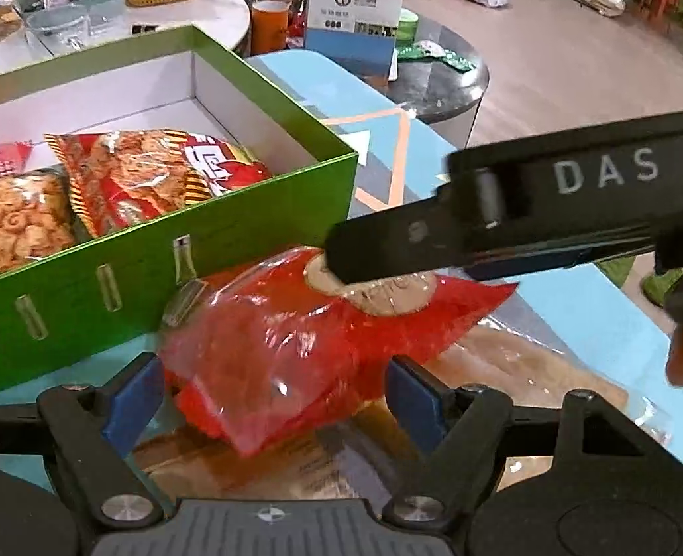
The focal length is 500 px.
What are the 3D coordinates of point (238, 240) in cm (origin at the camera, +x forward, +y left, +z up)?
(22.6, 4.7, 1.7)

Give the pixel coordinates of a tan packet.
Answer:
(536, 366)

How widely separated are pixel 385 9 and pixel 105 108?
1.605ft

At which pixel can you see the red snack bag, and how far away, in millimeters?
(310, 340), 158 millimeters

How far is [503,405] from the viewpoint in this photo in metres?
0.098

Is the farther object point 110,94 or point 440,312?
point 110,94

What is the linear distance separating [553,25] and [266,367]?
10.137 ft

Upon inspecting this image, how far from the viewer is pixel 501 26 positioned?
227.7 centimetres

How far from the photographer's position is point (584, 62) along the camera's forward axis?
2187mm

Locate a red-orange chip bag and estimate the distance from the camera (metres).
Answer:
[165, 180], 0.224 metres

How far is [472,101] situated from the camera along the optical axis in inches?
33.61

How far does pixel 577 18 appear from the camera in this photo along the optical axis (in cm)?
276.7

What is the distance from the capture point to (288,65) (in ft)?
1.447

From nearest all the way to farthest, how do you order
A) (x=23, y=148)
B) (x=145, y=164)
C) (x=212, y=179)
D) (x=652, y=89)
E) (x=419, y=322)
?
(x=419, y=322) < (x=145, y=164) < (x=212, y=179) < (x=23, y=148) < (x=652, y=89)

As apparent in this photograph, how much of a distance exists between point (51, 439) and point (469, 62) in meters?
1.072

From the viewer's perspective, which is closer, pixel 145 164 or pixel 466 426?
pixel 466 426

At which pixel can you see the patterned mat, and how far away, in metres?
(405, 146), 0.369 metres

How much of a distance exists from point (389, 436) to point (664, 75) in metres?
3.250

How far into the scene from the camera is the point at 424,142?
0.378 m

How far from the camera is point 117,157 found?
21.5 centimetres

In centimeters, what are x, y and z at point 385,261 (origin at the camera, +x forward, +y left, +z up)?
(13.2, -1.2, 0.4)
